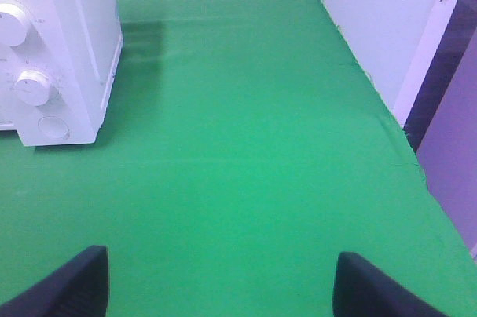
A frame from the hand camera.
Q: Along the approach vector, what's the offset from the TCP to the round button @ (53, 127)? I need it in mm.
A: 390
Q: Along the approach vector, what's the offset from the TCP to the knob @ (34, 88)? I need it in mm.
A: 348
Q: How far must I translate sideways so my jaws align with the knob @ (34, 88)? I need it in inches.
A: 8.1 to the left
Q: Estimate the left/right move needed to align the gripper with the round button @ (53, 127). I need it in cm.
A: 20.9 to the left
